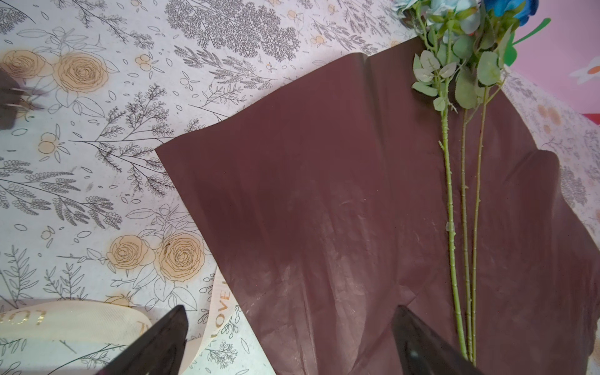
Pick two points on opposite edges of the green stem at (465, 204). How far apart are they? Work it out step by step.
Physical size ≈ 32.0 cm
Edge pixels: (464, 112), (468, 352)
Size in the image = √((468 - 464)² + (352 - 112)²) = 240 px
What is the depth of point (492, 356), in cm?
25.8
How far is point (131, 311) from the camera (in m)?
0.17
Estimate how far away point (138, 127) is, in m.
0.20
